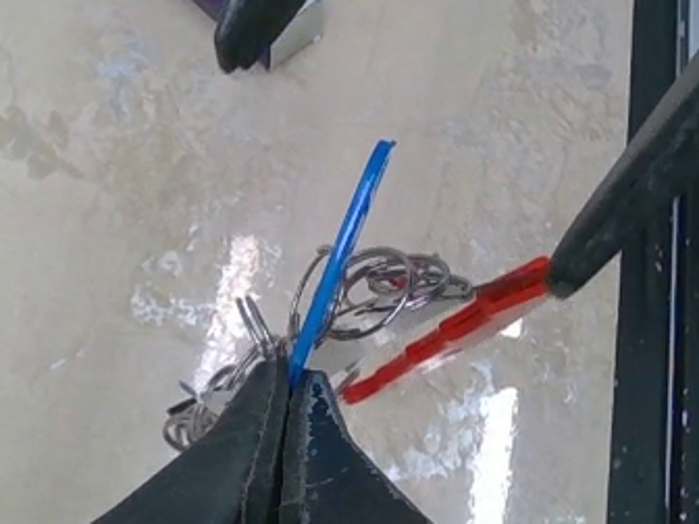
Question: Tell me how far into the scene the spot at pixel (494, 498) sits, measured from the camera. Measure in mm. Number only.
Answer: 460

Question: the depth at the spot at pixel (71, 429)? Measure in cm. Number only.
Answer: 45

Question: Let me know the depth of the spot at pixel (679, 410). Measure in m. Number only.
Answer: 0.49

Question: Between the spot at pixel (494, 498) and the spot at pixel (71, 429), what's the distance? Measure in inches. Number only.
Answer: 9

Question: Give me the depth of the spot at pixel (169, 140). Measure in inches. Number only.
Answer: 21

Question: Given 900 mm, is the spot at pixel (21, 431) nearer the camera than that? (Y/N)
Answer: Y

